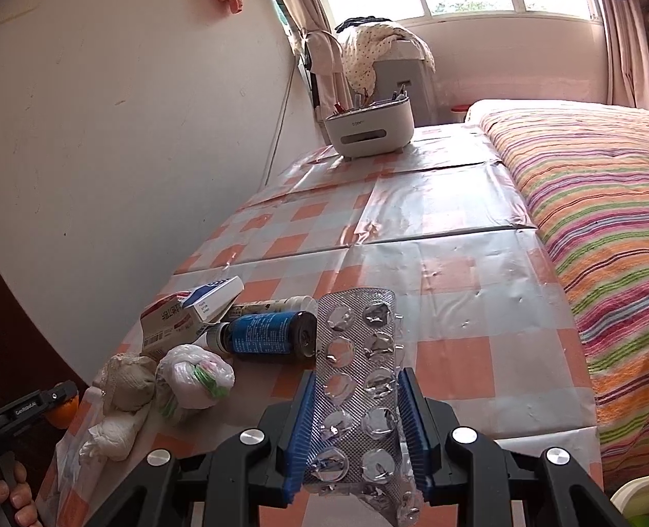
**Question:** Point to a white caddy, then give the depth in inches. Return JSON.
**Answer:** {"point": [368, 128], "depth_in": 26.6}

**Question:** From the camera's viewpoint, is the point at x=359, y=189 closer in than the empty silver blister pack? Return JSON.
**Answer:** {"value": false}

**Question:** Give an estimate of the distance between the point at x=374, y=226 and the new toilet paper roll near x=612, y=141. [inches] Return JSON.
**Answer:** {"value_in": null}

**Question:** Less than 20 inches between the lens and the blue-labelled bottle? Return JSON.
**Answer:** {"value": true}

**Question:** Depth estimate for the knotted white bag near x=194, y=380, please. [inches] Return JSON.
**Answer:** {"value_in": 7.6}

